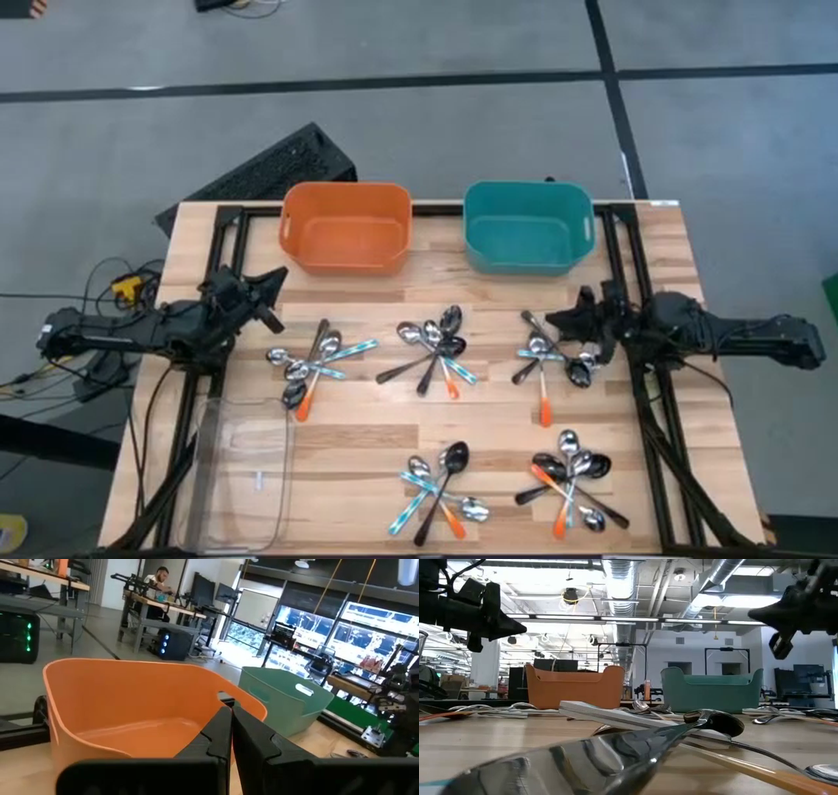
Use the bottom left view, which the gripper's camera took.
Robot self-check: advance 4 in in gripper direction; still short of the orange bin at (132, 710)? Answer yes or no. Yes
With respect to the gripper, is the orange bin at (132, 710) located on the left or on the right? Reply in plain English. Left, as far as I can tell.
